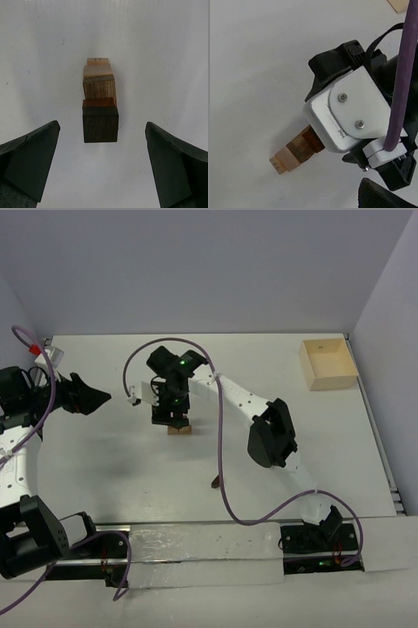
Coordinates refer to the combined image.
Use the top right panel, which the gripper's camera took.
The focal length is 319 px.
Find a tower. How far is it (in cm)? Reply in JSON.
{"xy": [293, 153], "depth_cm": 38.6}
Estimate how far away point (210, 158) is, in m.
0.39
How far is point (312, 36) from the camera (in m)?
0.55
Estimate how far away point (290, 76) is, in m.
0.49
